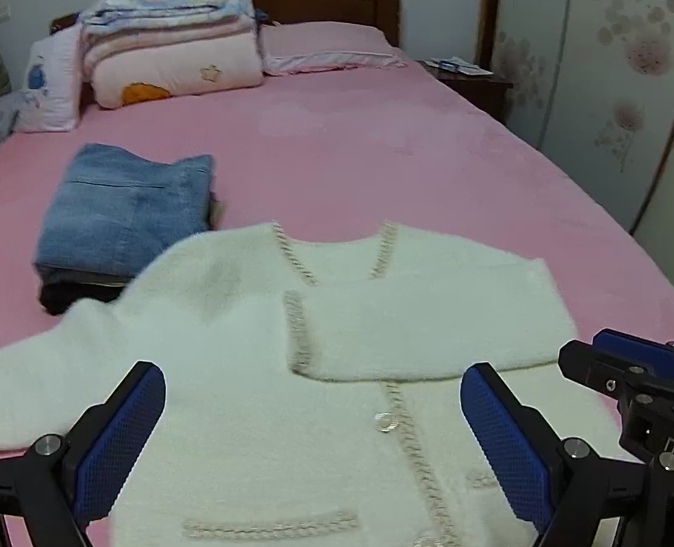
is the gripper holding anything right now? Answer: No, nothing gripped
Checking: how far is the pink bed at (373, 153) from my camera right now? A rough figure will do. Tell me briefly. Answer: Approximately 85 cm.
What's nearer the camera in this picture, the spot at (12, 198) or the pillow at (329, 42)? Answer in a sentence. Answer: Pretty sure it's the spot at (12, 198).
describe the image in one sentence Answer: A white cardigan with one sleeve folded across it lies on a pink bed, with a stack of folded clothes, bedding and pillows behind it and black and blue gripper jaws in the foreground.
